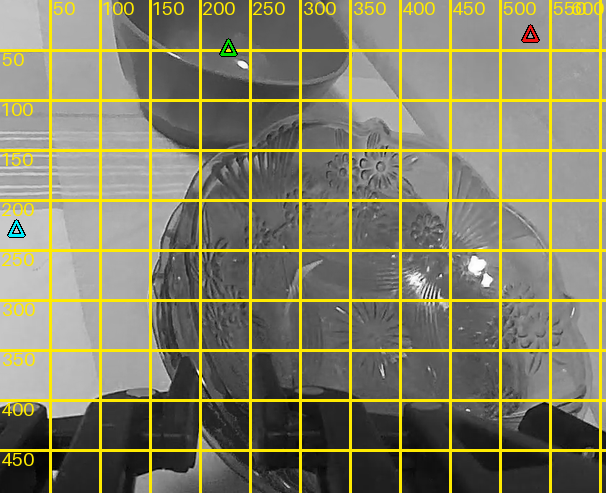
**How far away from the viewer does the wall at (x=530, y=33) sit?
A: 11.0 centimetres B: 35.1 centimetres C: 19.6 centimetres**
B: 35.1 centimetres

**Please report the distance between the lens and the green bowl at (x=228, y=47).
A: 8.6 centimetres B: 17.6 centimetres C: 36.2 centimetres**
C: 36.2 centimetres

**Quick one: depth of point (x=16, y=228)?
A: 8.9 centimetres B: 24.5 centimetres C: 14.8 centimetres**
B: 24.5 centimetres

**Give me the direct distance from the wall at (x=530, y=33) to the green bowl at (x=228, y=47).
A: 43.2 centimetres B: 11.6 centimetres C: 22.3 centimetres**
C: 22.3 centimetres

